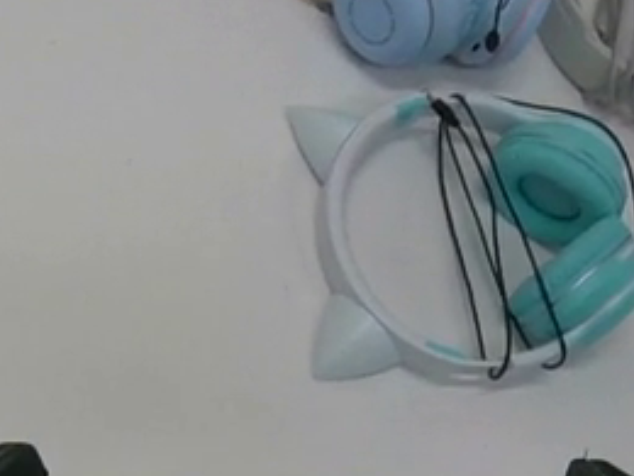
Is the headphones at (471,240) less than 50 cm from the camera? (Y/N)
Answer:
N
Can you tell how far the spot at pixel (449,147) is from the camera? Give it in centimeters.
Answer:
Estimated at 62.0 cm.
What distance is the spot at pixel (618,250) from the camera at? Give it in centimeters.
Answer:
55.0 cm or so.
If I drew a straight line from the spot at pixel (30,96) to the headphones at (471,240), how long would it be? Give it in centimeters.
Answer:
Close to 27.4 cm.
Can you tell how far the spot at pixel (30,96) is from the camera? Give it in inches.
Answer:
The depth is 20.8 in.
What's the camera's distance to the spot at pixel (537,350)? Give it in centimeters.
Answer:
Somewhere near 54.1 cm.
